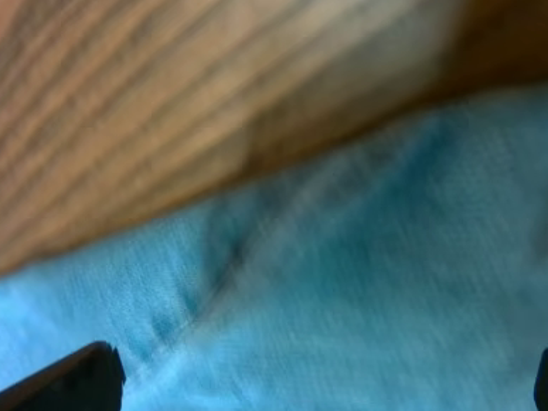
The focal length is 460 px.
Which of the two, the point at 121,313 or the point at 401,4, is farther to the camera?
the point at 121,313

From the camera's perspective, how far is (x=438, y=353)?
0.484 ft

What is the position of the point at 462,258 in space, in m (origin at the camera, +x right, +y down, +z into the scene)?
(0.055, 0.016, 0.129)

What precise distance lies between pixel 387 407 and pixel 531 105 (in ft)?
0.387

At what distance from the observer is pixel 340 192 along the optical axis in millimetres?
133

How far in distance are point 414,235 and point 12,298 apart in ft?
0.566

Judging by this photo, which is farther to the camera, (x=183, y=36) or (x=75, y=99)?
(x=75, y=99)

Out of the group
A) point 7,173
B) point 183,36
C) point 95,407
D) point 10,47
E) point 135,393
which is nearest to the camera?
point 95,407

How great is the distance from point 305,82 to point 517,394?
123mm

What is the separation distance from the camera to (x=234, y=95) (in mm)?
131

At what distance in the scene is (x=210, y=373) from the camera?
186 millimetres

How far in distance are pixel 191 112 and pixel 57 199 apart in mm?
68

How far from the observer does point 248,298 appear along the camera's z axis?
0.164m

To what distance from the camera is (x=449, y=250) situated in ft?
0.424

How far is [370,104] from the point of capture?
0.388ft

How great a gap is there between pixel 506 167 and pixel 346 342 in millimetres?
81

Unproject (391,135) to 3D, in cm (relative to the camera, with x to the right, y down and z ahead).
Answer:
(3.2, -1.9, 12.0)

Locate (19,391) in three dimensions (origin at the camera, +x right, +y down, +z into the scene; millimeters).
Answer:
(-38, 28, 74)

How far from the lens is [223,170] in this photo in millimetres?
144

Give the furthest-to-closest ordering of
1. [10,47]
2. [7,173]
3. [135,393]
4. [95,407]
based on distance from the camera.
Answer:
[135,393] → [7,173] → [10,47] → [95,407]

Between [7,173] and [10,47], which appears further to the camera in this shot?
[7,173]

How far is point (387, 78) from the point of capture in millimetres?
114

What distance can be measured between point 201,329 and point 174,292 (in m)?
0.018
